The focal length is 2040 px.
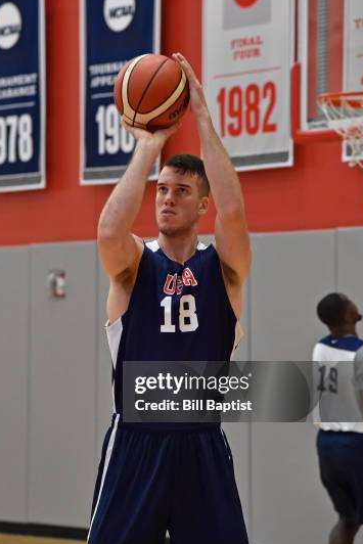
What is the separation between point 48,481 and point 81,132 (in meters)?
2.84

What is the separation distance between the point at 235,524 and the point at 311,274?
7206 millimetres

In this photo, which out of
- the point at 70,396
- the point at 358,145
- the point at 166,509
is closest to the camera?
the point at 166,509

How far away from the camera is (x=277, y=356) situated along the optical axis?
13.8 meters

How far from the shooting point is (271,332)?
1393 centimetres

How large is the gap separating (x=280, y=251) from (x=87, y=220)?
9.79 ft

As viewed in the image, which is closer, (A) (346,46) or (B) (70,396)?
(A) (346,46)

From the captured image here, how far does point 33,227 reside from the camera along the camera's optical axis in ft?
56.2

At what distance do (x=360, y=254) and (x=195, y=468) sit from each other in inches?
264

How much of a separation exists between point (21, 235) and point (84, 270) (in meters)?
1.61

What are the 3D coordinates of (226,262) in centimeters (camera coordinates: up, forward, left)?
(3, 673, -15)

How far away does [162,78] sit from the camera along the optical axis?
21.9 ft

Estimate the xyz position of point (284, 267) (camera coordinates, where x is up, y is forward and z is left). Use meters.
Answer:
(0.03, 13.88, -0.70)

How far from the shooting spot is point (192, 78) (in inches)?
261

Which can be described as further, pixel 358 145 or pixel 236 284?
pixel 358 145

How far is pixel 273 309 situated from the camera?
14.0 metres

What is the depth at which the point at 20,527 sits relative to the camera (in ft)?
53.1

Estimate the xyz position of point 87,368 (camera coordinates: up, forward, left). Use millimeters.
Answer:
(-742, 15655, 722)

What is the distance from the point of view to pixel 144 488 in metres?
6.45

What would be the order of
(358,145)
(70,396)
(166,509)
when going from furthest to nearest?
(70,396) > (358,145) > (166,509)

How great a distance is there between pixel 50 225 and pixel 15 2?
1969mm

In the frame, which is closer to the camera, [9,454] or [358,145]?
[358,145]

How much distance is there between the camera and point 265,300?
14037 millimetres
